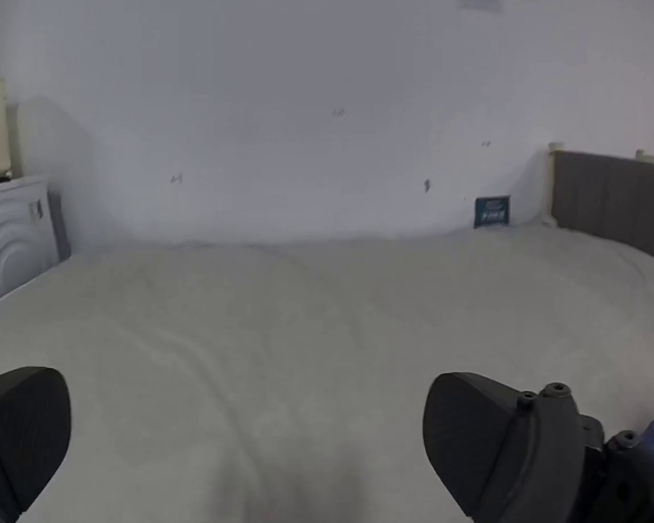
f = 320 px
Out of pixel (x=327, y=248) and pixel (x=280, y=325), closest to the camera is pixel (x=280, y=325).
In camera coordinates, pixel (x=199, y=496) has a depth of 11.2 inches.
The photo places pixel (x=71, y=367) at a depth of 17.1 inches.
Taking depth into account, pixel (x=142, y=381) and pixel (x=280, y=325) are 11.1 inches apart.
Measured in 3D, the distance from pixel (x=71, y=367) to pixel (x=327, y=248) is 32.3 inches.
